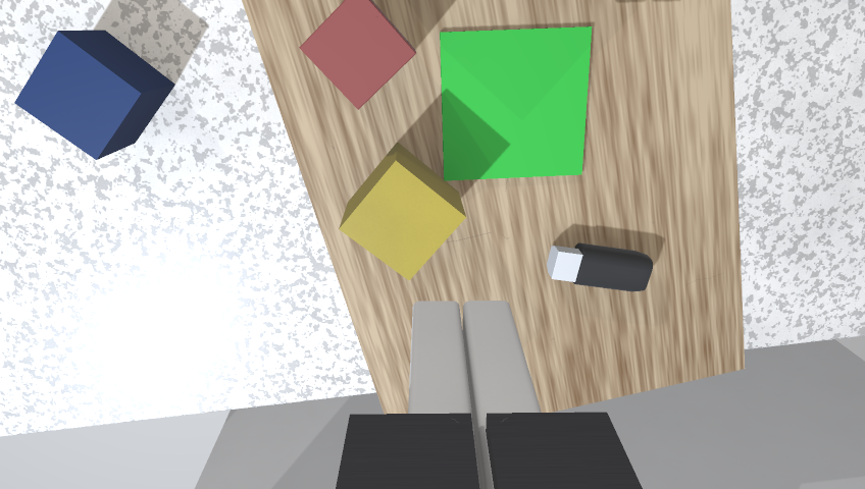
What left/right and up/down correction puts the block at [358, 49] dead ahead of the jaws? left 1 in; up 3 in
How far should I advance the hand so its fingertips are level with the plug? 5 in
Along the approach vector, what's the offset from the TCP to the block at [403, 212]? 4 in
Report fingertip-to-tile at [514, 102] range. 6 in
Along the gripper's pointing direction, would pixel [80, 329] lie beyond a 7 in advance? Yes or no? no
Which way is the block at [94, 92], left or right of the gripper jaws? left
